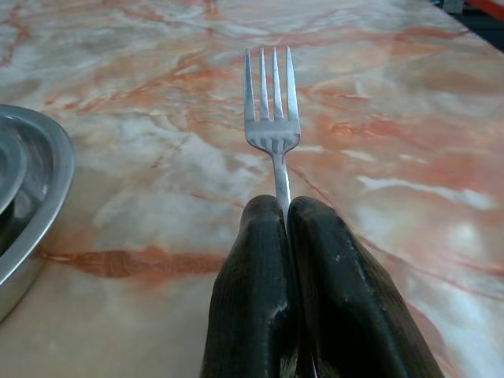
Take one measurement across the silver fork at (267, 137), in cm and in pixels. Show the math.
Physical size ≈ 2.2 cm
Endpoints: (246, 139), (300, 134)
Size in the image = √((300 − 246)² + (139 − 134)²) = 54 px
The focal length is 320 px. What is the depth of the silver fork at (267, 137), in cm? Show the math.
Distance from the camera = focal length × physical size ÷ size in the image = 320 × 2.2 ÷ 54 = 13.0 cm
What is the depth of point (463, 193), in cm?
17.4
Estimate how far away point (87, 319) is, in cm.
12.4
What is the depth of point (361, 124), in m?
0.23
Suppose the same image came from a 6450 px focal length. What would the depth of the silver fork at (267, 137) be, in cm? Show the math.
Distance from the camera = focal length × physical size ÷ size in the image = 6450 × 2.2 ÷ 54 = 262.8 cm
